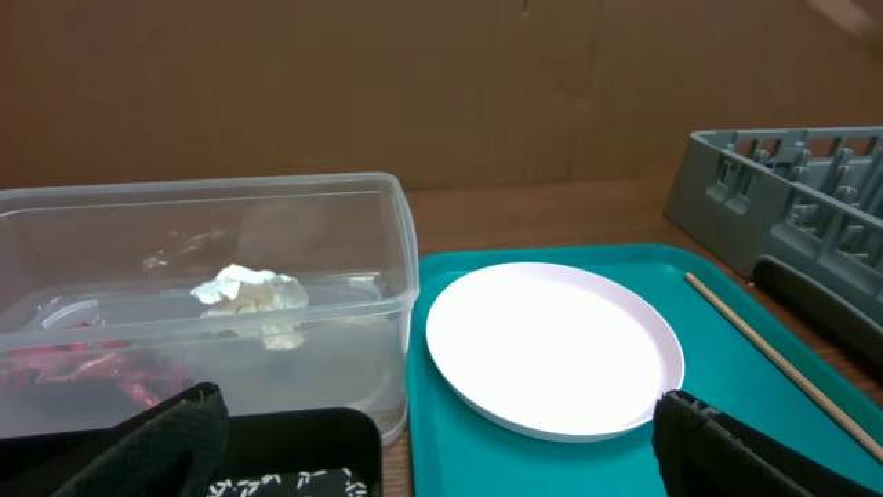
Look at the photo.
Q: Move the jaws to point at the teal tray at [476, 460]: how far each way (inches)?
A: 0.8 to the right / 6.2 down
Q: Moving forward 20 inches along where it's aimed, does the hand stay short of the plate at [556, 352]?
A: no
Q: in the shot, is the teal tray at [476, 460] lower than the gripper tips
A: yes
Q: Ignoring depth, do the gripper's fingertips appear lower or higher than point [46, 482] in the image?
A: higher
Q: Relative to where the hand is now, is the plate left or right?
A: right
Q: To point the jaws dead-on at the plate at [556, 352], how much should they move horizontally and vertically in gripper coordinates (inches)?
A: 3.4 to the right / 5.8 down
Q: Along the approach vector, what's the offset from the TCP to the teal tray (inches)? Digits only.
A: 4.5
